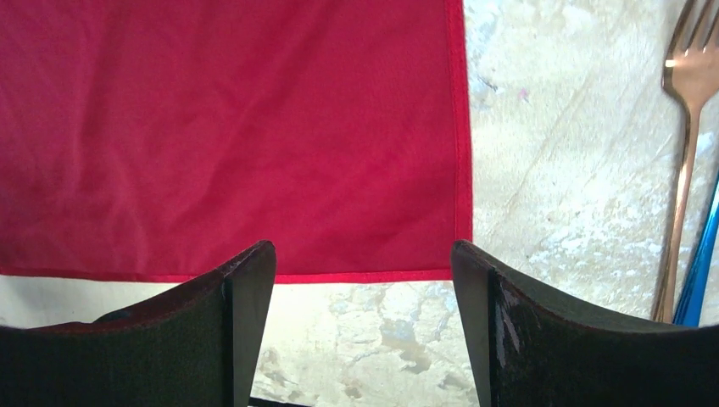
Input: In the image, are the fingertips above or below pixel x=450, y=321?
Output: above
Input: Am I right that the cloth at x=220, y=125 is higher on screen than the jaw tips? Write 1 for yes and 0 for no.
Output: 1
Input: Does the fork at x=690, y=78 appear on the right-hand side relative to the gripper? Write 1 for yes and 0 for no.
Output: 1
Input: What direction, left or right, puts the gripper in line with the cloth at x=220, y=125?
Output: left
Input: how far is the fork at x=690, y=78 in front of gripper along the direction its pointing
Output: 2.5 inches
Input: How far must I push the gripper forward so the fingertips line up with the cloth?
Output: 4.3 inches
